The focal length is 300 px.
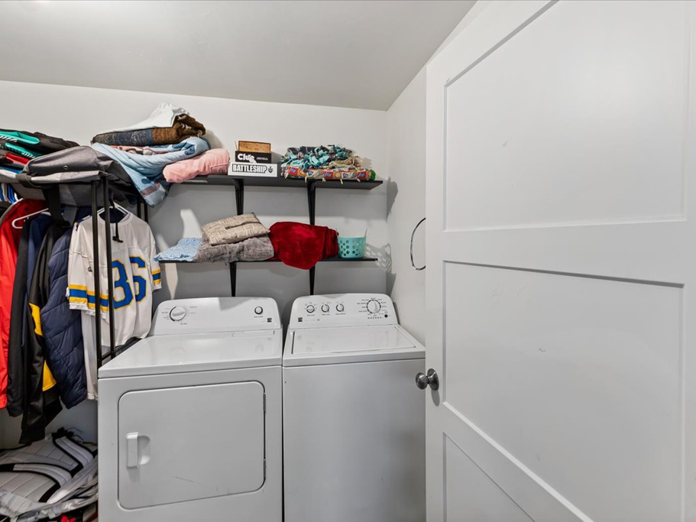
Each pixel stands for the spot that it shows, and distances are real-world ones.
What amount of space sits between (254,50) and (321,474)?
2.01 metres

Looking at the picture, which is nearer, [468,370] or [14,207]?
[468,370]

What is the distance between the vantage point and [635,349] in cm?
50

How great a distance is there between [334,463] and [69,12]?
7.17 feet

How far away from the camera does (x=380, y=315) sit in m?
1.93

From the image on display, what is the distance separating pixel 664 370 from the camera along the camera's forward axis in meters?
0.46

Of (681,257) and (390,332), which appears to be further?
(390,332)

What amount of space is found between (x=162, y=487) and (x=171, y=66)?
6.57 feet

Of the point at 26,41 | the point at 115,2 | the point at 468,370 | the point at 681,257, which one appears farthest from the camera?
the point at 26,41

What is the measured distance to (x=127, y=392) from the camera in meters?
1.26

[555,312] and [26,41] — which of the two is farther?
[26,41]

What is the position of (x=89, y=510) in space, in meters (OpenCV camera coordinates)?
(-1.27, 1.23, 1.50)

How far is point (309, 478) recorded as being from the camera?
1365mm

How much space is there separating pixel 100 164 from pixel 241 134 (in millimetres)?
850

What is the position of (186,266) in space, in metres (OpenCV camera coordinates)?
(-1.04, 0.03, 1.95)

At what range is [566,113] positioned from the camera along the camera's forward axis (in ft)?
1.98

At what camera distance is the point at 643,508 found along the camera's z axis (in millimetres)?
487

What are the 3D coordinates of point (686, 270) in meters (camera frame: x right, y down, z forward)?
(0.48, 0.01, 0.43)

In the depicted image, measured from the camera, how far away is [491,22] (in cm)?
78

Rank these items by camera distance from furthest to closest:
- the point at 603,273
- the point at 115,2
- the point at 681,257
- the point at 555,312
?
the point at 115,2 > the point at 555,312 > the point at 603,273 > the point at 681,257

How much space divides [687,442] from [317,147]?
1.91 metres

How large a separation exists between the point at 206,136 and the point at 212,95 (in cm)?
25

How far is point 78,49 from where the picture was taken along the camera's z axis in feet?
4.77
